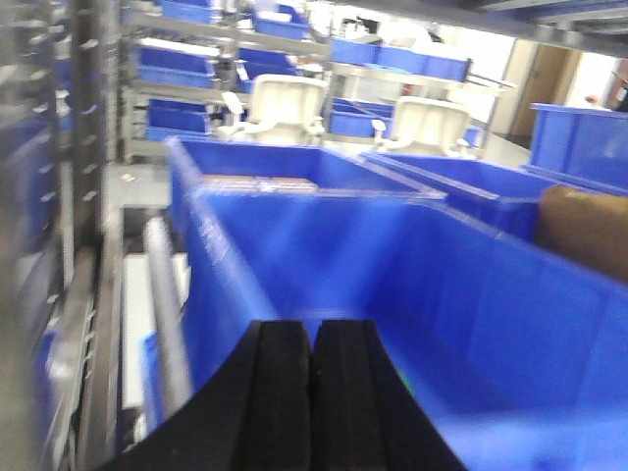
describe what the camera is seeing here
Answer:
A black gripper is pointed into a big, mostly empty blue bin, with metal racking on the left and more blue bins and white chairs behind it.
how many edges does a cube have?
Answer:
12 edges
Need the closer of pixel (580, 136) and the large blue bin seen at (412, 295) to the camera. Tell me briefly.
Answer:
The large blue bin seen at (412, 295), by the look of it.
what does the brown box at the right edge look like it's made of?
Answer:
Cardboard
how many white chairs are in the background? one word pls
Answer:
Two
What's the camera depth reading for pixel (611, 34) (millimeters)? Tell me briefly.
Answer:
1176 millimeters, roughly.
